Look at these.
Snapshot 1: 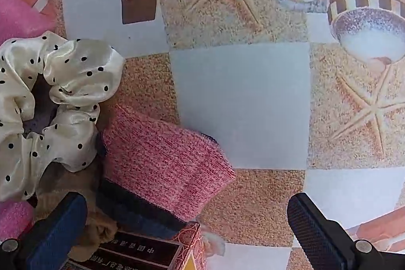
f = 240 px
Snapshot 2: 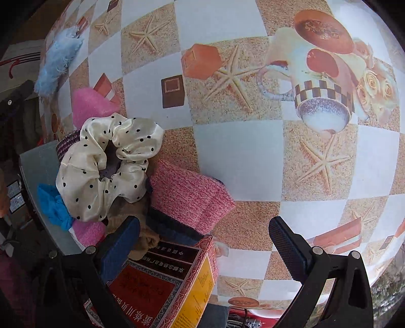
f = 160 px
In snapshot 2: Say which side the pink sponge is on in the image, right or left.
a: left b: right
a
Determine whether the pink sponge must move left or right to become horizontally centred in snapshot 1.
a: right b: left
a
